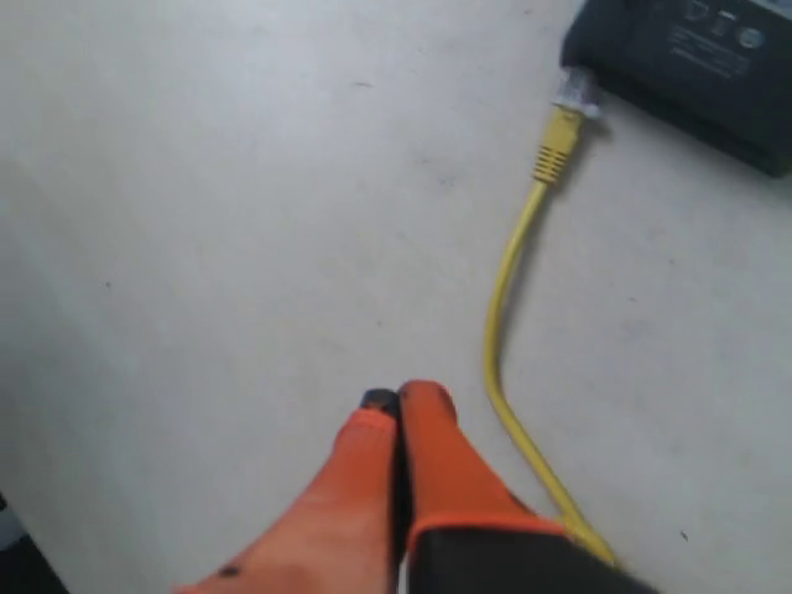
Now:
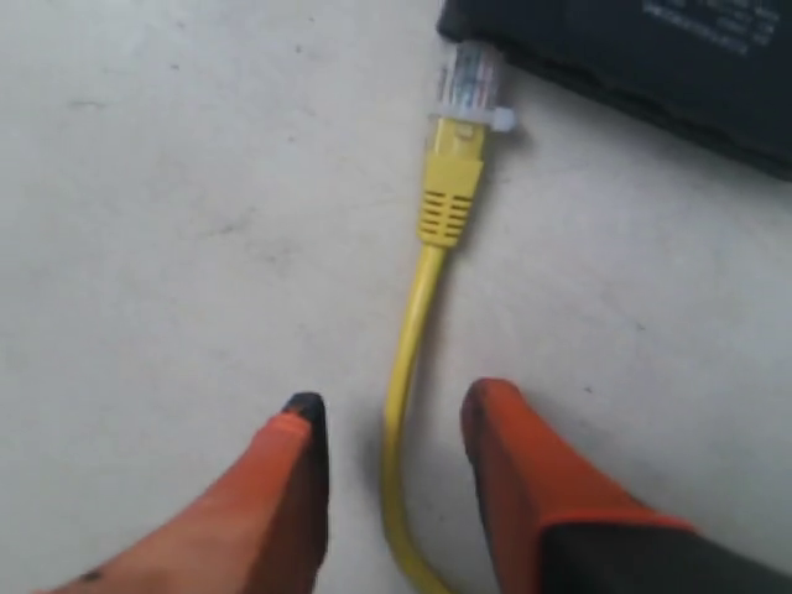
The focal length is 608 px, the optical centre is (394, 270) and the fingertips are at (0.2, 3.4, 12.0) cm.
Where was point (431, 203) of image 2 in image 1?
[543, 154]
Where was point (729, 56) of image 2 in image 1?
[721, 78]
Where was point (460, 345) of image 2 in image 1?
[549, 254]
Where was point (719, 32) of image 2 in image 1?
[715, 66]
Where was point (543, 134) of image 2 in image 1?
[619, 130]
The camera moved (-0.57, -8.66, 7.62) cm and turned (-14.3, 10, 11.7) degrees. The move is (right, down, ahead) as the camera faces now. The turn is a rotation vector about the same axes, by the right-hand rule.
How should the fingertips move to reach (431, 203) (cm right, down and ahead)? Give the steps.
Same point in image 1: (543, 154)
Lens distortion: small
Without the rotation = (543, 154) rotated by (14.3, -10, -11.7) degrees = (398, -29)
Parallax in y = -29 - 203 = -232 px
Pixels from centre = -29 - 270 = -299 px
Depth = (focal length · move down - pixels from centre · move ahead) / parallax = (608 · (-8.66) - (-299) · 7.62) / (-232) = (-5265.28 - (-2278.38)) / (-232) = -2986.9 / (-232) = 12.9 cm
Right of the camera = (x - centre x) · depth / focal length = (431 - 394) · 12.9 / 608 = 0.8 cm
Down from the camera = (y - centre y) · depth / focal length = (203 - 270) · 12.9 / 608 = -1.4 cm
From the fingertips = (right, down, depth) - fingertips = (0.8, -1.4, 12.9) - (0.2, 3.4, 12.0) = (0.6, -4.8, 0.9) cm
Between the fingers? no
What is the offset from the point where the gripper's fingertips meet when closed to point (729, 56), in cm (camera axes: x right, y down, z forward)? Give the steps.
Same point in image 1: (721, 78)
Lens distortion: small
Without the rotation = (721, 78) rotated by (14.3, -10, -11.7) degrees = (565, -143)
Parallax in y = -143 - 56 = -199 px
Pixels from centre = -143 - 270 = -413 px
Depth = (focal length · move down - pixels from centre · move ahead) / parallax = (608 · (-8.66) - (-413) · 7.62) / (-199) = (-5265.28 - (-3147.06)) / (-199) = -2118.22 / (-199) = 10.6 cm
Right of the camera = (x - centre x) · depth / focal length = (729 - 394) · 10.6 / 608 = 5.8 cm
Down from the camera = (y - centre y) · depth / focal length = (56 - 270) · 10.6 / 608 = -3.7 cm
From the fingertips = (right, down, depth) - fingertips = (5.8, -3.7, 10.6) - (0.2, 3.4, 12.0) = (5.6, -7.1, -1.4) cm
Between the fingers? no
